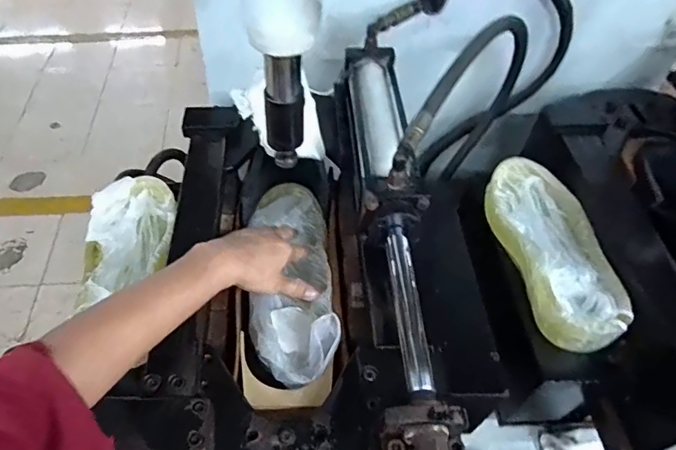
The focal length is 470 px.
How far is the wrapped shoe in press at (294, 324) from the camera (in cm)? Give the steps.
Opposite edges: (273, 186), (304, 386)
Physical size: about 26.5 cm
Apparent size = sqrt((304 - 273)^2 + (386 - 186)^2) = 202 px
Depth = focal length * physical size / apparent size = 470 * 26.5 / 202 = 61.7 cm
